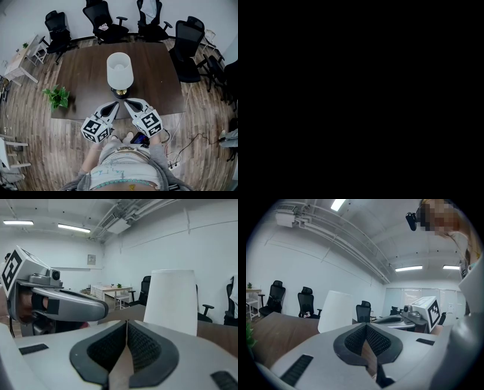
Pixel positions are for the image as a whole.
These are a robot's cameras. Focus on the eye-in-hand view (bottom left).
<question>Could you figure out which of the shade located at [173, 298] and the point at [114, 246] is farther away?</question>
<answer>point at [114, 246]</answer>
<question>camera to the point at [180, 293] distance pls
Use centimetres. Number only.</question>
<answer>16.3</answer>
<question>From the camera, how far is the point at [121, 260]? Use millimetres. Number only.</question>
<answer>3498</answer>
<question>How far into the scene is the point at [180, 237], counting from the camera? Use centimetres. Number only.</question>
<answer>145.1</answer>
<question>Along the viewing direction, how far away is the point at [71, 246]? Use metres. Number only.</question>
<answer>3.969</answer>
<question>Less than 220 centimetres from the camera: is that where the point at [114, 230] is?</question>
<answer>No.</answer>
